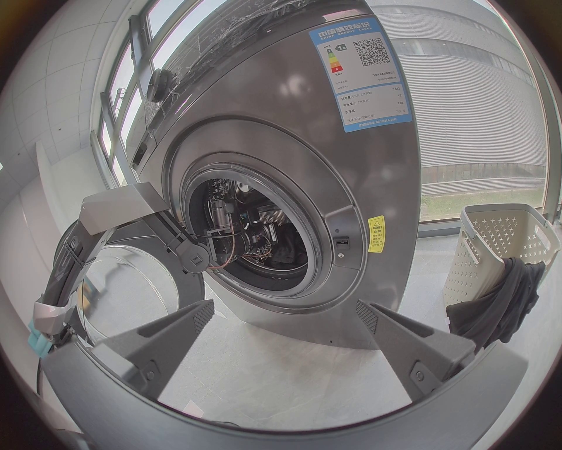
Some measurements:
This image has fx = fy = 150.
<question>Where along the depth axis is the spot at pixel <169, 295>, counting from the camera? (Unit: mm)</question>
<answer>322 millimetres</answer>
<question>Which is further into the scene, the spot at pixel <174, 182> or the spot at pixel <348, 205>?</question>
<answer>the spot at pixel <174, 182></answer>
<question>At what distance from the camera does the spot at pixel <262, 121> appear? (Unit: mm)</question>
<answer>149 millimetres</answer>
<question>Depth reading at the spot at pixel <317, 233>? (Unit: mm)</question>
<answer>214 millimetres</answer>
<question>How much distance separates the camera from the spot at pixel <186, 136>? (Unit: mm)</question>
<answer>199 millimetres</answer>
